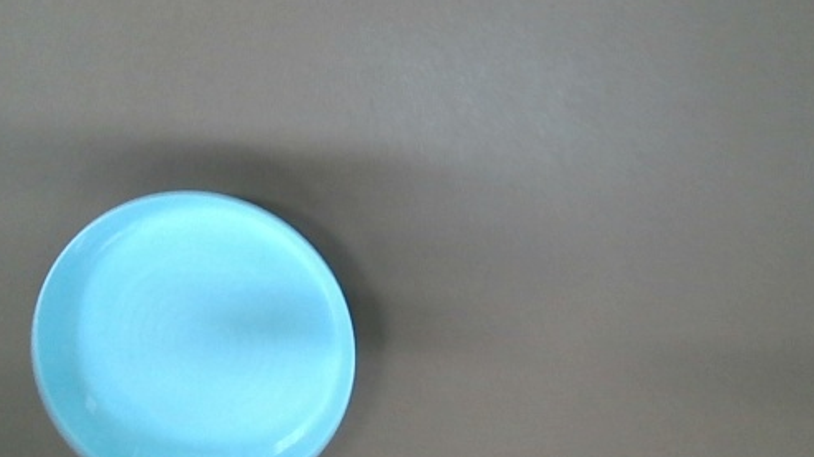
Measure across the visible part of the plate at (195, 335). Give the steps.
Real size ~ 19.0 cm
Edge pixels: (39, 294), (349, 398)
Size in pixels = sqrt((349 - 39)**2 + (398 - 294)**2) = 327 px
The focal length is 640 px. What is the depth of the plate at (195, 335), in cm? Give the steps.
Distance from the camera = focal length * real size / size in pixels = 640 * 19.0 / 327 = 37.2 cm
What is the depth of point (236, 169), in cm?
36.9
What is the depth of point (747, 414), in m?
0.395
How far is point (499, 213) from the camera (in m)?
0.374
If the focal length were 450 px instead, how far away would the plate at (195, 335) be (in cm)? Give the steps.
Distance from the camera = focal length * real size / size in pixels = 450 * 19.0 / 327 = 26.1 cm
